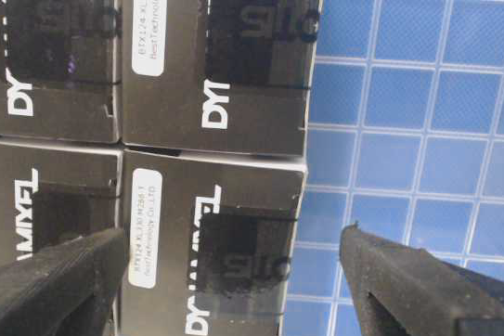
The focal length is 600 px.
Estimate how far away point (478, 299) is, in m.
0.094
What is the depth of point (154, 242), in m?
0.165
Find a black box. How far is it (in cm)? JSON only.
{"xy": [217, 74], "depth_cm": 14.5}
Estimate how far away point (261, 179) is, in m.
0.156
